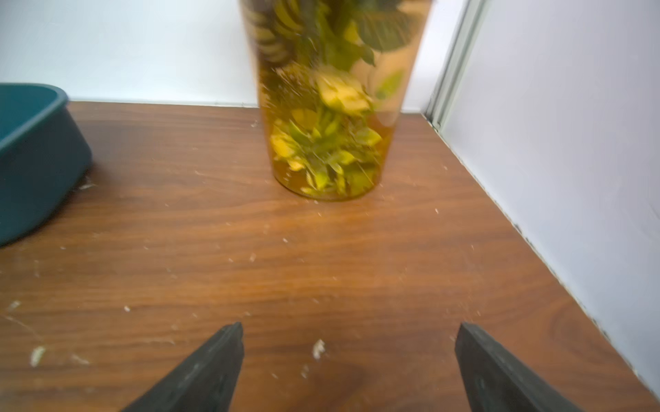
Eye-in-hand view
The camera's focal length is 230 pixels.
**Question:** When you look at this photo, can you tell me which of the two, point x=364, y=98 or point x=521, y=139, is positioned farther away from the camera that took it?
**Answer:** Point x=521, y=139.

**Question:** When you look at this photo, can you tell me which of the two, point x=275, y=393 or point x=352, y=34, is positioned farther away from the camera that took it?
**Answer:** Point x=352, y=34.

**Question:** When you look at this photo, can you tell me which of the two, point x=438, y=354 or point x=609, y=209, is positioned farther away from the camera that took it?
**Answer:** Point x=609, y=209.

**Question:** How far away from the viewer does point x=328, y=265 sit?
**Answer:** 8.2 inches.

**Question:** What's the spatial distance between point x=328, y=265 and point x=352, y=34?
**Answer:** 6.7 inches.

**Question:** Using depth, how far is point x=609, y=209 from point x=275, y=393?
**Answer:** 12.3 inches.

